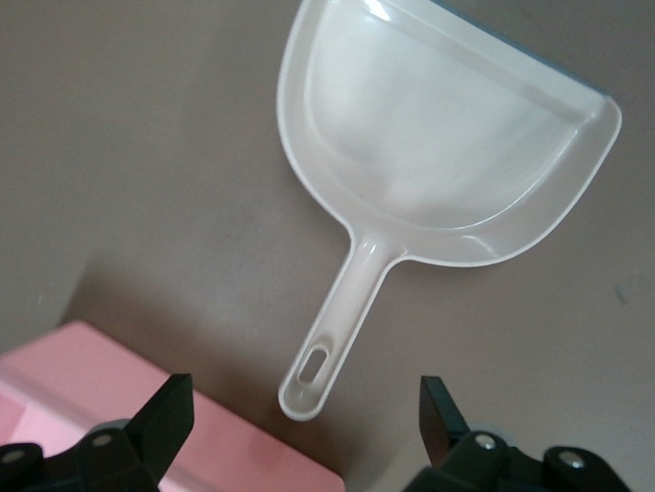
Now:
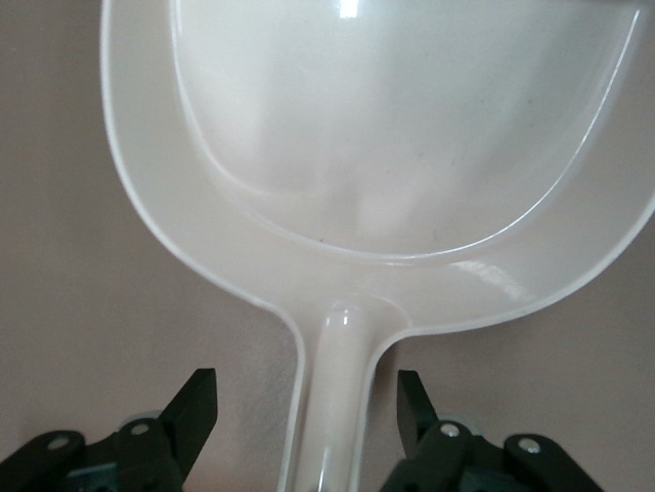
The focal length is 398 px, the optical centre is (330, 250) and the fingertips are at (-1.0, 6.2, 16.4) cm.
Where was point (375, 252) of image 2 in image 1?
[389, 214]
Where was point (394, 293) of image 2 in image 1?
[400, 237]
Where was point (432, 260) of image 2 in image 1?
[423, 229]
